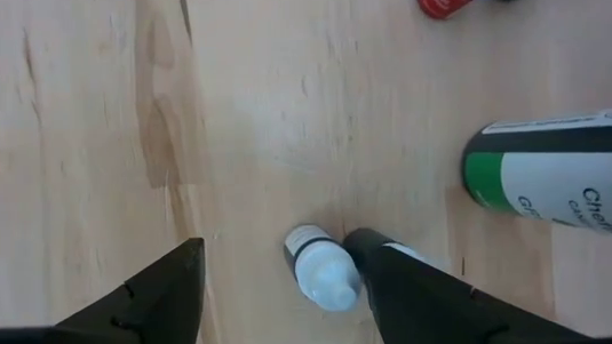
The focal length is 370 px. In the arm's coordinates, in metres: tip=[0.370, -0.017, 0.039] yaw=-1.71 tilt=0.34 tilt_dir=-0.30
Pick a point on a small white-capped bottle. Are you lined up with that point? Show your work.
Small white-capped bottle: pixel (319, 262)
Spot straight below the gripper: (286, 251)
Error right in the image ≈ 0.007 m
Error up in the image ≈ -0.001 m
Image right, in the arm's axes = (cos(yaw), sin(yaw)) = (cos(-1.71), sin(-1.71)) = (-0.139, -0.990)
Image up, in the arm's axes = (-sin(yaw), cos(yaw)) = (0.990, -0.139)
Move = error right * image right + error up * image up = 0.007 * (-0.139, -0.990) + (-0.001) * (0.990, -0.139) = (-0.002, -0.007) m
Target = tip + move = (0.370, -0.017) + (-0.002, -0.007) = (0.368, -0.024) m
Distance to move = sqrt((-0.002)^2 + (-0.007)^2) = 0.007 m
Lined up (within 0.02 m)? 0.007 < 0.02, so yes
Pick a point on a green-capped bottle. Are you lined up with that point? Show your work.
Green-capped bottle: pixel (539, 165)
Spot straight below the gripper: (286, 251)
Error right in the image ≈ 0.072 m
Error up in the image ≈ 0.026 m
Image right, in the arm's axes = (cos(yaw), sin(yaw)) = (cos(-1.71), sin(-1.71)) = (-0.139, -0.990)
Image up, in the arm's axes = (-sin(yaw), cos(yaw)) = (0.990, -0.139)
Move = error right * image right + error up * image up = 0.072 * (-0.139, -0.990) + 0.026 * (0.990, -0.139) = (0.016, -0.075) m
Target = tip + move = (0.370, -0.017) + (0.016, -0.075) = (0.386, -0.092) m
Distance to move = sqrt(0.016^2 + (-0.075)^2) = 0.077 m
Lined up (within 0.02 m)? 0.077 >= 0.02, so no
